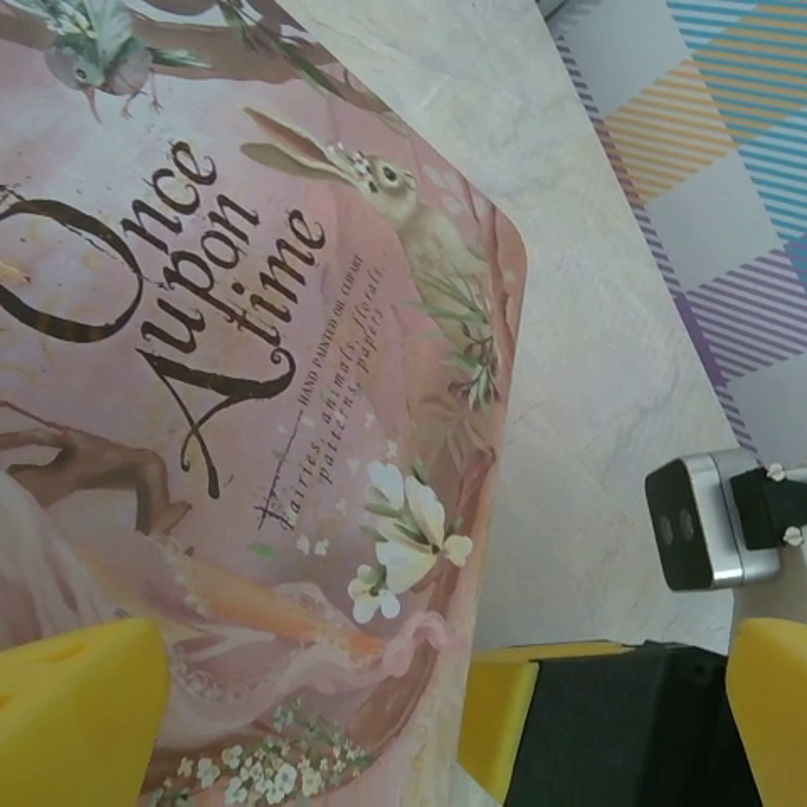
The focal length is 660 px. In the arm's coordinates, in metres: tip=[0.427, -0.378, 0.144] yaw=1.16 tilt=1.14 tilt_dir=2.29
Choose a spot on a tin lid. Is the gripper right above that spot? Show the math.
Tin lid: at (165, 337)
Where the gripper would land: (293, 682)
Gap right in the picture ≈ -0.034 m
Gap up in the picture ≈ 0.059 m
Picture right, in the arm's axes = (cos(yaw), sin(yaw)) = (cos(1.16), sin(1.16)) = (0.399, 0.917)
Picture up, in the arm's axes = (-sin(yaw), cos(yaw)) = (-0.917, 0.399)
Move = gap right * picture right + gap up * picture up = -0.034 * (0.399, 0.917) + 0.059 * (-0.917, 0.399) = (-0.068, -0.008) m
Target = tip + move = (0.427, -0.378) + (-0.068, -0.008) = (0.359, -0.386) m
Distance to move = sqrt((-0.068)^2 + (-0.008)^2) = 0.068 m
Lined up (within 0.02 m)? 0.068 >= 0.02, so no
